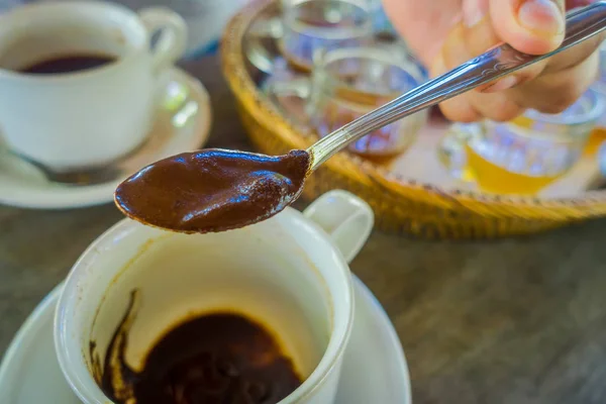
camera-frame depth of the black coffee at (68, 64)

Around 394 mm.

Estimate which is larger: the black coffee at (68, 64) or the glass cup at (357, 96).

The glass cup.

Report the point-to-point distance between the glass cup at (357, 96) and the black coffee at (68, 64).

Around 139 mm.

